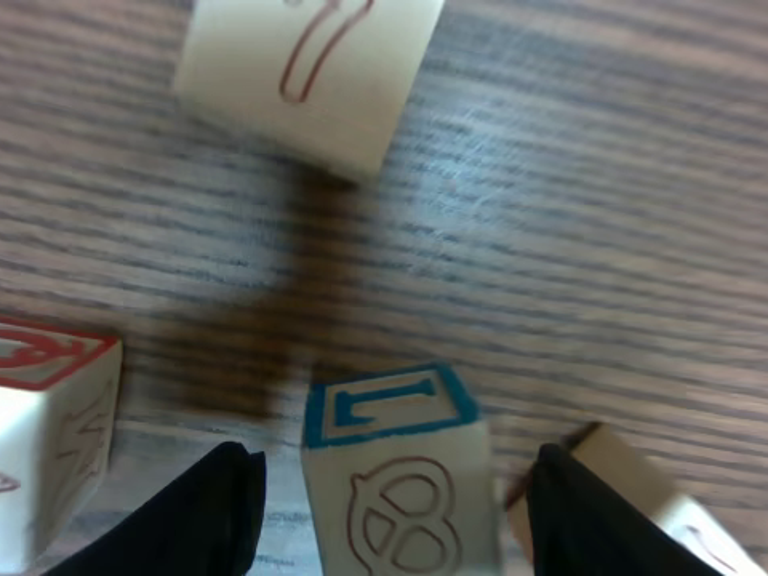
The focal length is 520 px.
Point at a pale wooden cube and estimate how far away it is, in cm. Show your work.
Pixel: (396, 450)
Edges: (307, 488), (490, 466)
Span in pixels = √((490 - 307)² + (488 - 466)²) = 184 px
True span ≈ 2.9 cm
Distance from the camera = focal length · true span / span in pixels = 520 · 2.9 / 184 = 8.2 cm
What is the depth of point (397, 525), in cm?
8.2
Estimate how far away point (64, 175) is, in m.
0.099
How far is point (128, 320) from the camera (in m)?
0.104
